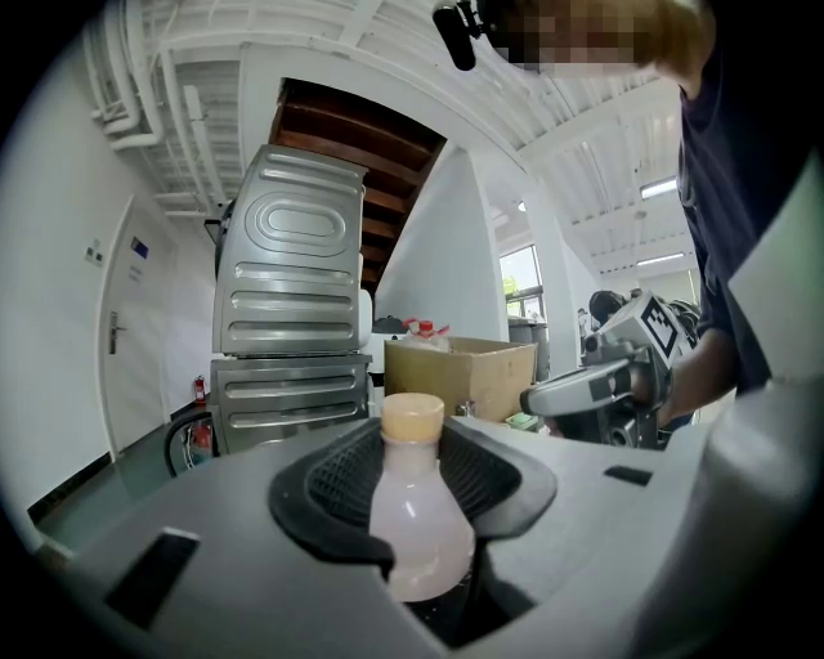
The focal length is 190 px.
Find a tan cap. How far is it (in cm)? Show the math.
Position in the image: (410, 417)
Opposite edges: (381, 417), (443, 417)
Size in pixels = 443 − 381 = 62 px
Actual size ≈ 3.1 cm
Depth = focal length × actual size / size in pixels = 190 × 3.1 / 62 = 9.5 cm
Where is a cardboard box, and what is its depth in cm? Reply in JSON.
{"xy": [487, 373], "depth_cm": 61.5}
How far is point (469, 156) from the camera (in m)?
1.207
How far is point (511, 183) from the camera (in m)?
1.527
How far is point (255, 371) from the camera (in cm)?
48.3
